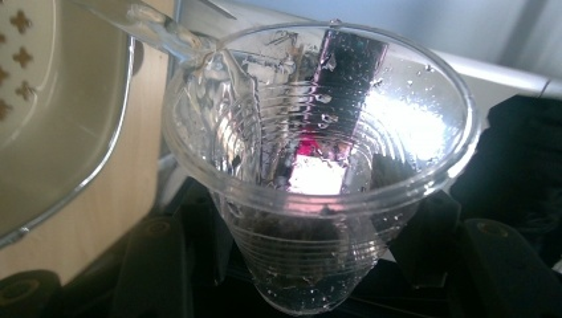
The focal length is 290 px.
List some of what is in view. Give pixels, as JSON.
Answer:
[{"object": "cup", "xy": [318, 164]}]

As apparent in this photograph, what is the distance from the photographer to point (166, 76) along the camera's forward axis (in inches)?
15.95

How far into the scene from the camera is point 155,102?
39.5 cm

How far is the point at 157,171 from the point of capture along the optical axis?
17.86 inches

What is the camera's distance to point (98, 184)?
0.323 metres
